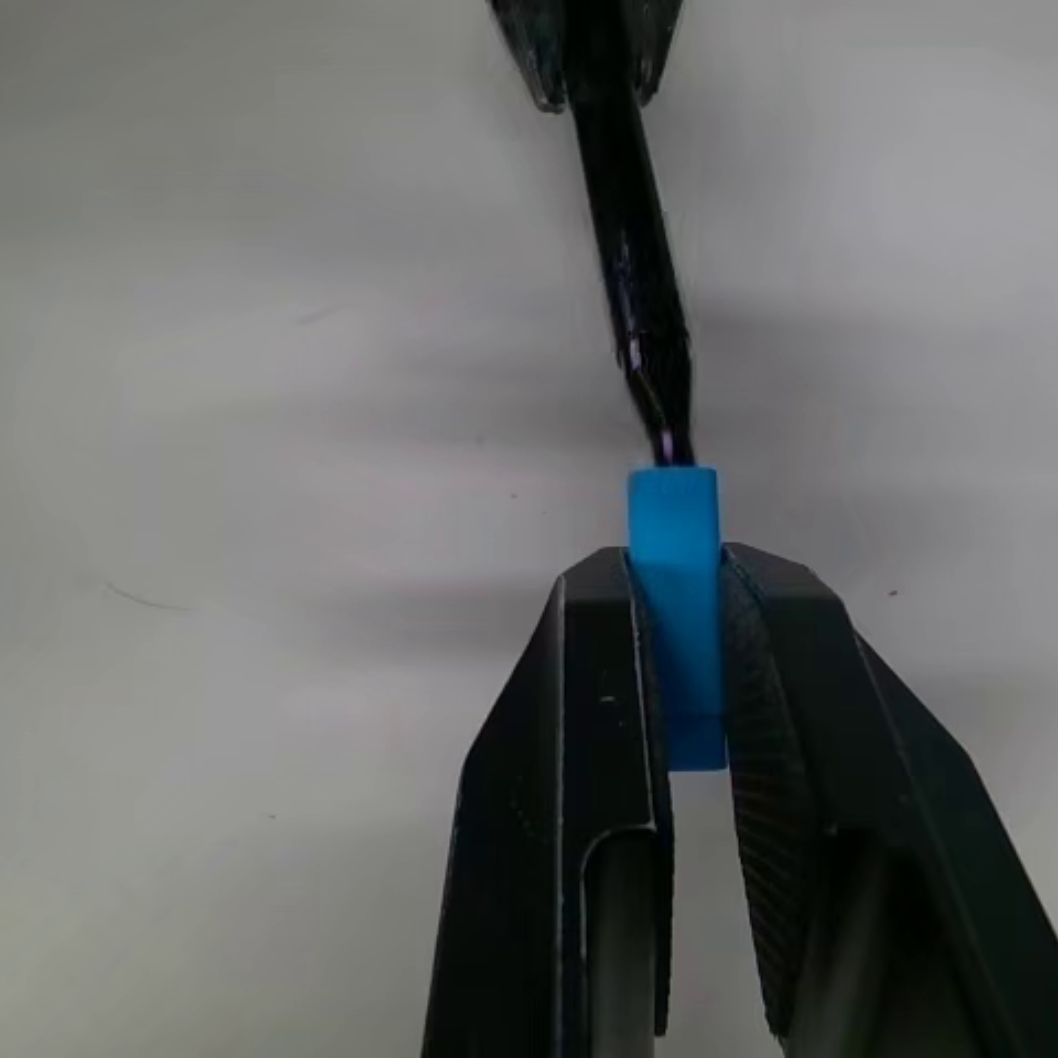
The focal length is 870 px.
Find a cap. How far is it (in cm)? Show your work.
Position in the image: (673, 580)
Edges: (673, 466), (680, 770)
Size in pixels = sqrt((680 - 673)**2 + (770 - 466)**2) = 304 px
Real size ~ 3.3 cm
Depth = focal length * real size / size in pixels = 870 * 3.3 / 304 = 9.4 cm
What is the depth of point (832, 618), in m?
0.074
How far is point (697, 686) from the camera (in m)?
0.090
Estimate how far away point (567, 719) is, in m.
0.067
